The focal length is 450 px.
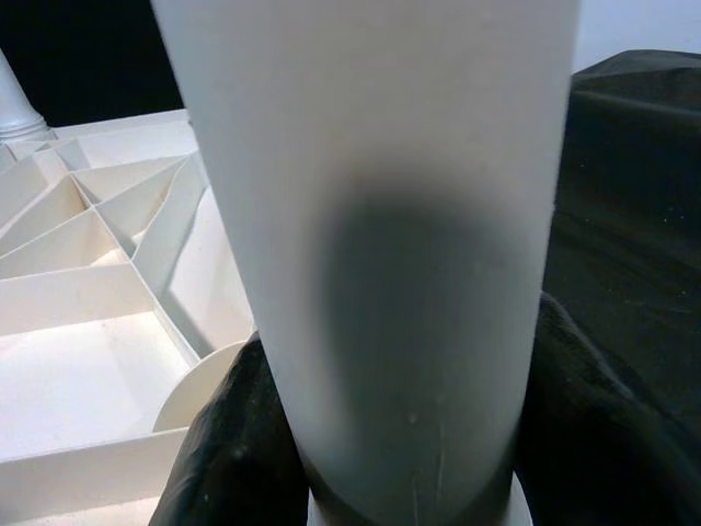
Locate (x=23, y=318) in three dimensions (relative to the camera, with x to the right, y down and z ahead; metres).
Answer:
(-0.162, 0.030, 0.217)

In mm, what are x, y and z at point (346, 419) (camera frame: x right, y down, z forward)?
(-1, 19, 53)

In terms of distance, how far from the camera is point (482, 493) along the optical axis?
61mm

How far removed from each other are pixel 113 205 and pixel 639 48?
1.657 feet

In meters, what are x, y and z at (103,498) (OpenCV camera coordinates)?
(-0.085, 0.082, 0.151)

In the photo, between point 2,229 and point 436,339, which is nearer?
point 436,339

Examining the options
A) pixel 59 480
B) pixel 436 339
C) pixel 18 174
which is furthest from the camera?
pixel 18 174

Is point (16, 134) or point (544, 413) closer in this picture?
point (544, 413)

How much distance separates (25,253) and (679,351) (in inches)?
14.40

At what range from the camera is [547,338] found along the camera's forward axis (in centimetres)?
6.4

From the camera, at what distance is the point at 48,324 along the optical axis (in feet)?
0.74

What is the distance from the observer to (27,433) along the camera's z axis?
16.7 cm

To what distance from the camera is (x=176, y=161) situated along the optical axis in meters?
0.37

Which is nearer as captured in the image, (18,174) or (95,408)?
(95,408)

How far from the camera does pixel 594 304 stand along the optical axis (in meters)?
0.27

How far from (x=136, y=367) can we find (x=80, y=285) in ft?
0.22

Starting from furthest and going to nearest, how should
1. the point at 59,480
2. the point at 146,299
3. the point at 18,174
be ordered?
1. the point at 18,174
2. the point at 146,299
3. the point at 59,480

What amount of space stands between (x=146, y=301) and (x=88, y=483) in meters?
0.10

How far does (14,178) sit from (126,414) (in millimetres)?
269

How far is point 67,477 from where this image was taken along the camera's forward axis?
15.0 cm

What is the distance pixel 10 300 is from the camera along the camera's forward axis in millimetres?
219

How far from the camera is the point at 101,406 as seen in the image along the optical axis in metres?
0.18

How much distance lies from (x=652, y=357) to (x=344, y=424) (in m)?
0.23
